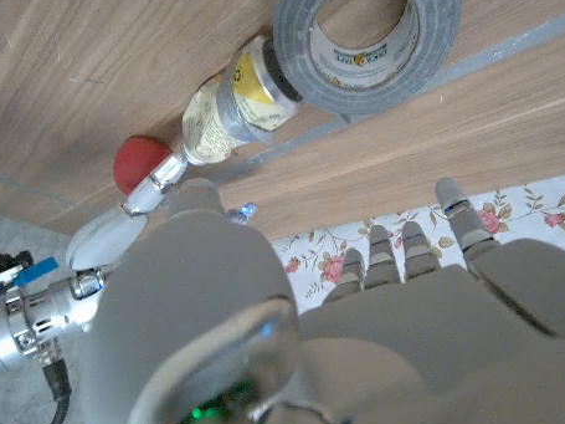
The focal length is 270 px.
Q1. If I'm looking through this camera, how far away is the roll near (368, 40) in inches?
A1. 9.8 inches

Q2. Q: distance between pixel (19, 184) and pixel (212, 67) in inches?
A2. 20.0 inches

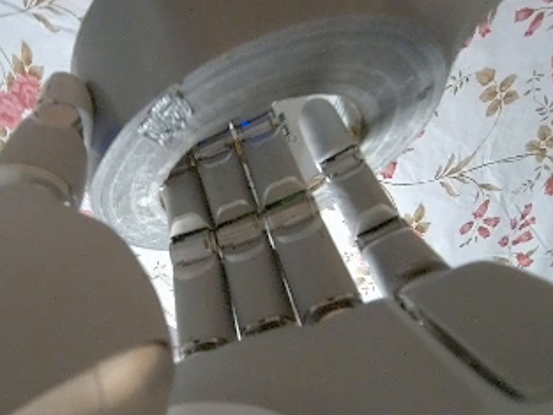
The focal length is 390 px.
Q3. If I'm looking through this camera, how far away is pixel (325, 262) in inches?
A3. 4.1 inches

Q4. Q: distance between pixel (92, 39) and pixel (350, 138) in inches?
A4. 3.2 inches

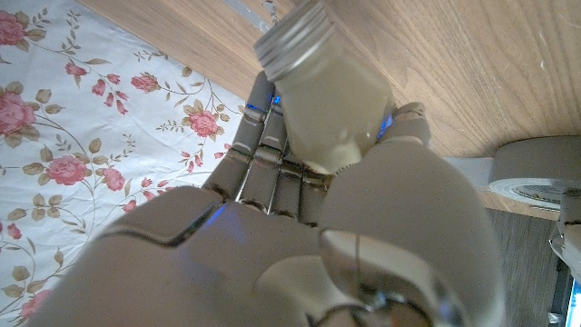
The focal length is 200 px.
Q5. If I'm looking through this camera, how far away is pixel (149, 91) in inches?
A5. 15.3 inches

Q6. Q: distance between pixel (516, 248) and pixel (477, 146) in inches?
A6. 63.5 inches

